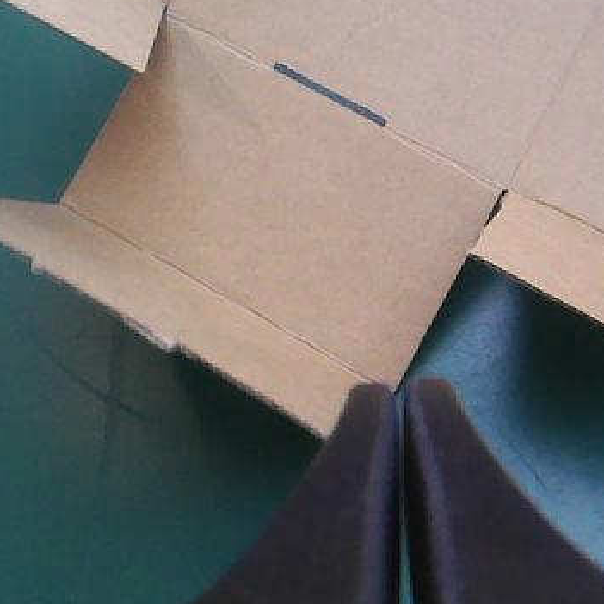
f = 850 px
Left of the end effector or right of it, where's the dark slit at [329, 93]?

left

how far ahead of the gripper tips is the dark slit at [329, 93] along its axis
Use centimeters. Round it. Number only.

28

